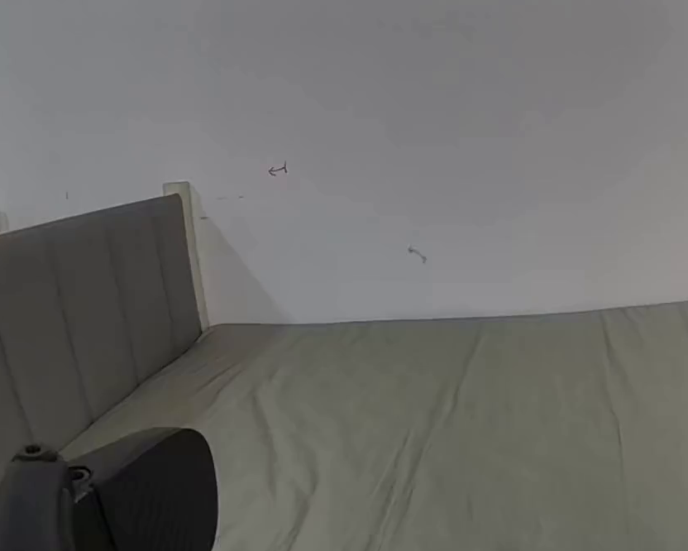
Give me the depth of pixel (224,464). (Unit: millimetres) Format: JSON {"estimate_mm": 661}
how far is it pixel (224,464) to pixel (542,26)
(Unit: millimetres) Format: JSON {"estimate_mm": 1084}
Calculate the distance from pixel (116,5) to pixel (171,371). (Unit: millimetres) Format: JSON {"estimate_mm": 1003}
Estimate the distance between the camera and pixel (669,309). (Unit: millimetres) Format: JSON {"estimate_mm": 968}
Find the depth of pixel (538,11). (Unit: millimetres) Format: JSON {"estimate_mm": 901}
